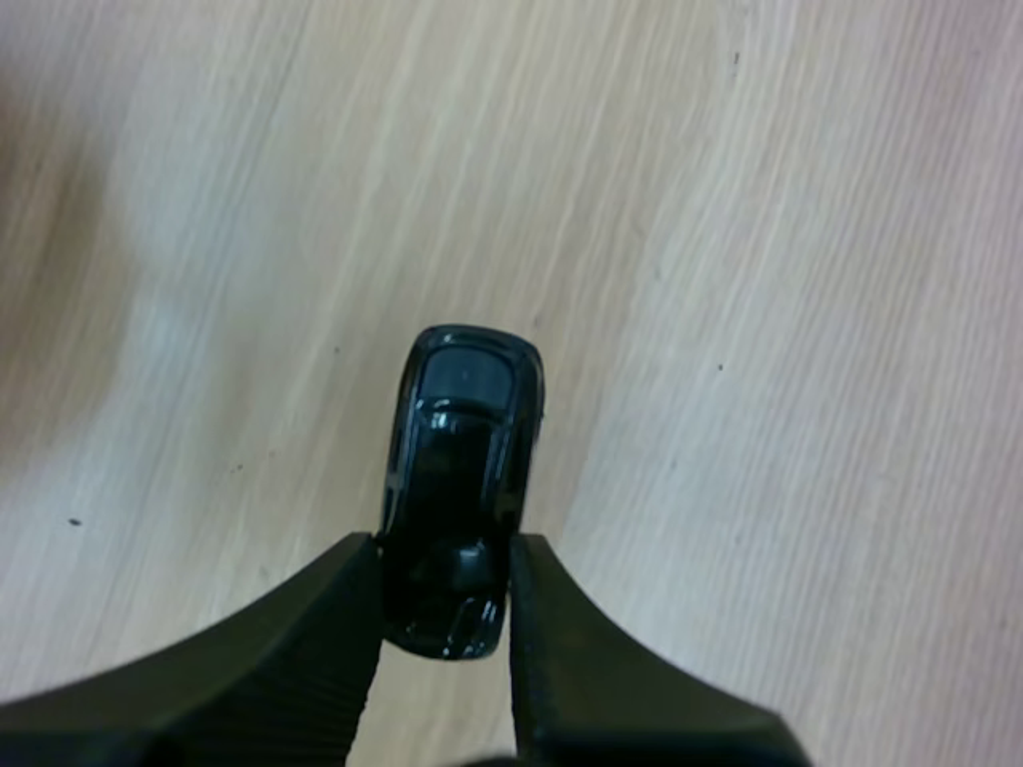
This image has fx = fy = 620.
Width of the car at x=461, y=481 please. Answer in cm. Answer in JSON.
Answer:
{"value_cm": 2.7}
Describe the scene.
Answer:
A glossy black toy car sits between the two dark jaws of a gripper, seen from above. Below it is a pale wood-grain surface with a few small dark specks. A soft brownish shadow falls on the left side.
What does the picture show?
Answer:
A gripper's dark jaws are on either side of a shiny black toy car over a light wood-grain surface.
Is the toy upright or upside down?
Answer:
Upright, roof facing the camera
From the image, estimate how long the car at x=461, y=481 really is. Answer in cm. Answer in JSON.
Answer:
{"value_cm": 6.6}
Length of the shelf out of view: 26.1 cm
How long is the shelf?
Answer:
26.1 cm
